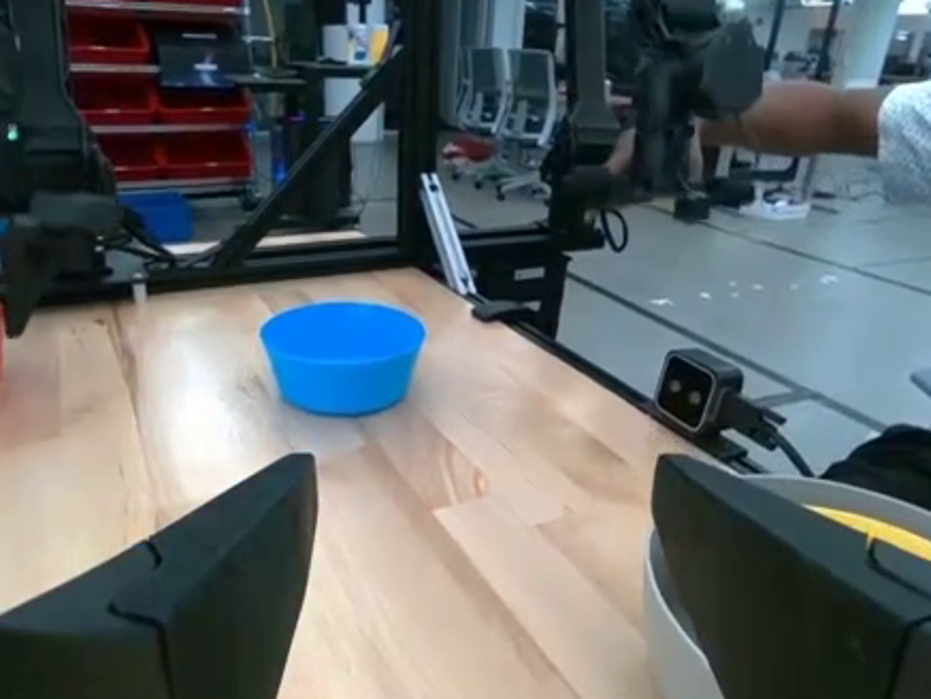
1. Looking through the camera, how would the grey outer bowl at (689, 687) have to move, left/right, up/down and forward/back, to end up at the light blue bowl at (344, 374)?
5.9 in to the left; 4.3 in up; 8.9 in forward
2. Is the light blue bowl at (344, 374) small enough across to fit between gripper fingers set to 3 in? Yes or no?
no
